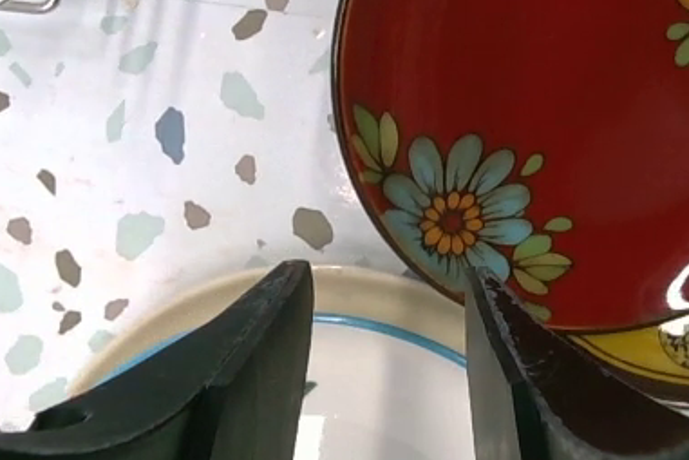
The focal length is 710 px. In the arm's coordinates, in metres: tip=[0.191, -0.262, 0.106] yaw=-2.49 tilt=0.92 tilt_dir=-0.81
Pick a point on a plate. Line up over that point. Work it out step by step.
Plate: pixel (621, 13)
Spot straight below the gripper: (416, 264)
Error right in the picture ≈ 0.056 m
Error up in the picture ≈ 0.069 m
Picture right, in the arm's axes = (cos(yaw), sin(yaw)) = (cos(-2.49), sin(-2.49)) = (-0.795, -0.606)
Picture up, in the arm's axes = (-sin(yaw), cos(yaw)) = (0.606, -0.795)
Move = error right · picture right + error up · picture up = 0.056 · (-0.795, -0.606) + 0.069 · (0.606, -0.795) = (-0.003, -0.089) m
Target = tip + move = (0.191, -0.262) + (-0.003, -0.089) = (0.188, -0.351) m
Distance to move = √((-0.003)² + (-0.089)²) = 0.089 m
Lined up before moving (within 0.02 m)? 0.089 ≥ 0.02, so no
